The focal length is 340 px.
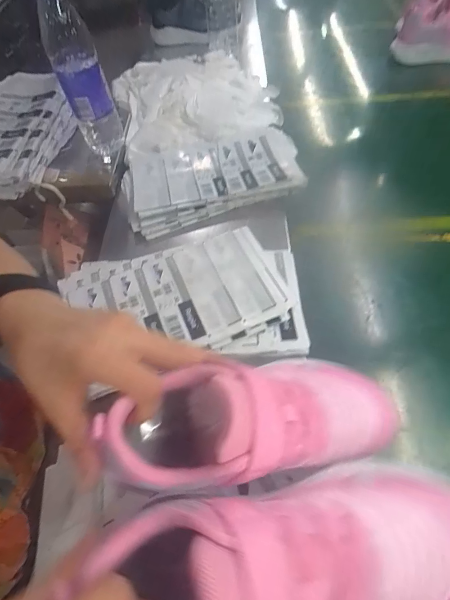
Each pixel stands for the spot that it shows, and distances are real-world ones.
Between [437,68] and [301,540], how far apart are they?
1054mm

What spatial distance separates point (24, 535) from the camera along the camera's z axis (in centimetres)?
26.9

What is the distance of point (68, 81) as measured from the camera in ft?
1.51

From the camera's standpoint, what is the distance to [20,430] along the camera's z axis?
32.1 centimetres

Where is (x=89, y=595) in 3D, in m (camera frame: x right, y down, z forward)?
(-0.063, 0.137, 0.164)

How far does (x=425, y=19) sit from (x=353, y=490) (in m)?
0.95

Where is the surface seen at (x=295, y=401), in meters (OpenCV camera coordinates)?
(0.048, 0.069, 0.237)

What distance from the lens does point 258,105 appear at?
0.62 metres

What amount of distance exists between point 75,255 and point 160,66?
0.42m

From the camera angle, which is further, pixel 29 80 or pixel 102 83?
pixel 29 80

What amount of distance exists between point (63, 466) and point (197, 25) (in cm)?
90.2

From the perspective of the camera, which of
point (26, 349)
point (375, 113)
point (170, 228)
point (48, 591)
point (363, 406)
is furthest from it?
point (375, 113)

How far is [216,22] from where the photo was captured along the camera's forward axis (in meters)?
0.74

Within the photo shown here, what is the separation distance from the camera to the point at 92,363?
21.0 centimetres

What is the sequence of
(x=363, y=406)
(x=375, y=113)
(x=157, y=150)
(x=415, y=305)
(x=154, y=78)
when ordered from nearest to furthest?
(x=363, y=406) < (x=415, y=305) < (x=157, y=150) < (x=154, y=78) < (x=375, y=113)

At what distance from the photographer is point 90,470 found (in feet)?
1.06

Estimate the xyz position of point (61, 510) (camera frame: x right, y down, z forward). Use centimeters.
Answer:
(-14.3, 18.3, 30.4)

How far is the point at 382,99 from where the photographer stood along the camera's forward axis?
2.381 ft

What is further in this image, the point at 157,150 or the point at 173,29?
the point at 173,29

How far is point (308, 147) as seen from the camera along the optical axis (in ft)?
3.02

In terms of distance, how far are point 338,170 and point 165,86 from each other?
536mm

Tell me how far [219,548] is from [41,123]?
0.59 meters

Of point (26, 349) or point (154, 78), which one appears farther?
point (154, 78)
